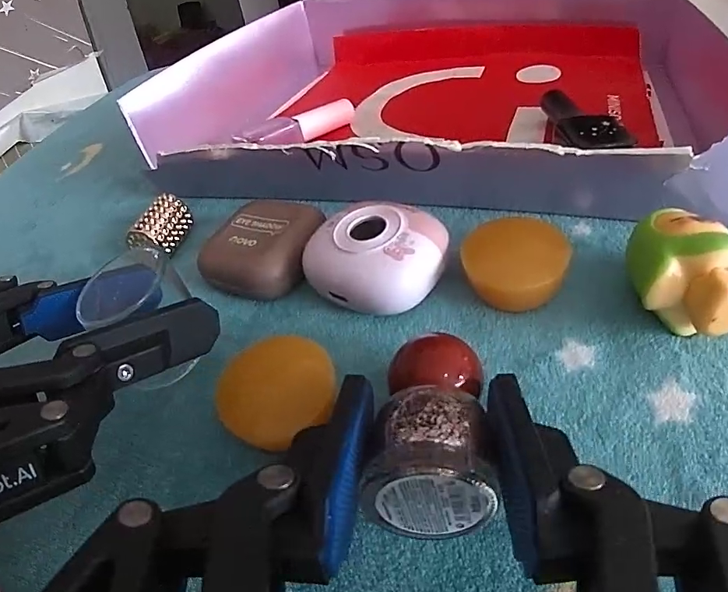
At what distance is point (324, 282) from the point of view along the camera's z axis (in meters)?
0.166

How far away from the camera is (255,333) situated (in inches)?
6.90

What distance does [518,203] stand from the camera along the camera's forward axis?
185 mm

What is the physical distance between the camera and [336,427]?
0.308 feet

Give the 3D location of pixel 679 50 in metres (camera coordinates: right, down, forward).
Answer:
(0.200, -0.159, 0.228)

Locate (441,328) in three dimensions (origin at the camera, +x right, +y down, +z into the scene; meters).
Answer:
(0.025, 0.011, 0.157)

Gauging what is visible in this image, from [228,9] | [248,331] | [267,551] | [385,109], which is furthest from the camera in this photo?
[228,9]

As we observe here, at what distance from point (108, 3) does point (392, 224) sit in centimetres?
246.5

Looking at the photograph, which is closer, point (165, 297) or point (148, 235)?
point (165, 297)

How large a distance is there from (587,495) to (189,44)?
4.542m

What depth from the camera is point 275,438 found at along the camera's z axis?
0.407ft

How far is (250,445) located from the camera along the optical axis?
0.461 ft

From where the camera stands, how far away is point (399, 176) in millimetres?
191

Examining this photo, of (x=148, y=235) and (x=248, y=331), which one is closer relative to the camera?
(x=248, y=331)

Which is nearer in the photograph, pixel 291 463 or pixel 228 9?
pixel 291 463

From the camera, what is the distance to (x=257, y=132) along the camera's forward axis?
25.6 cm

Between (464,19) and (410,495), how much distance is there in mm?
349

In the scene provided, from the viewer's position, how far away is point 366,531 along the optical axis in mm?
113

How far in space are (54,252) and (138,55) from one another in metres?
2.328

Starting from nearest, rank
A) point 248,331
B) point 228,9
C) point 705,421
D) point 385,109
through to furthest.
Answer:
point 705,421 < point 248,331 < point 385,109 < point 228,9

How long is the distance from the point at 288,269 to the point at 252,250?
0.057 feet

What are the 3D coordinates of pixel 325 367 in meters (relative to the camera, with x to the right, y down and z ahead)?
(-0.011, 0.020, 0.136)

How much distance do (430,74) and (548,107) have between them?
132 millimetres
